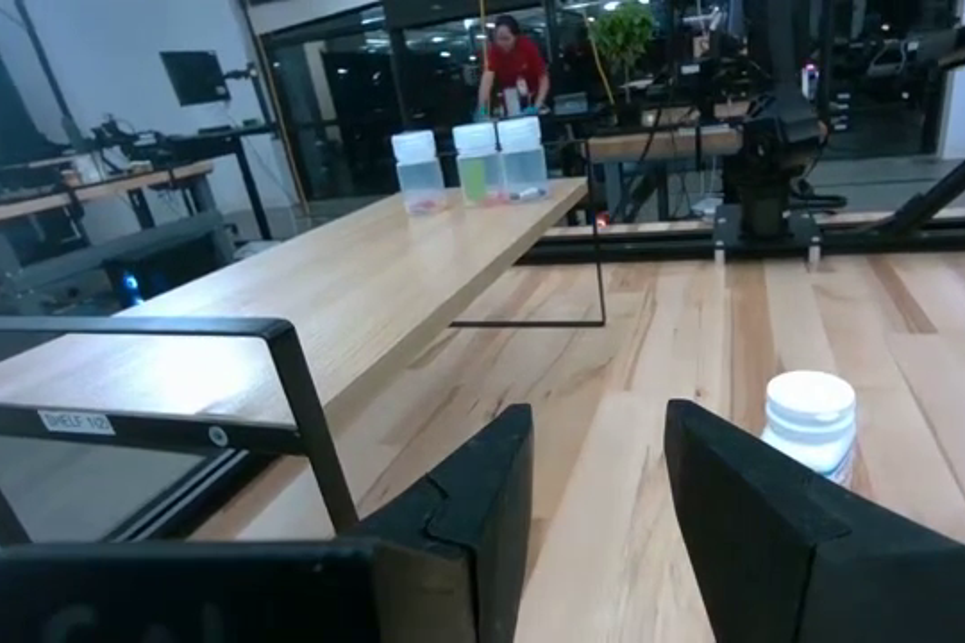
The gap from the gripper tips to the white-capped bottle is around 8 inches.
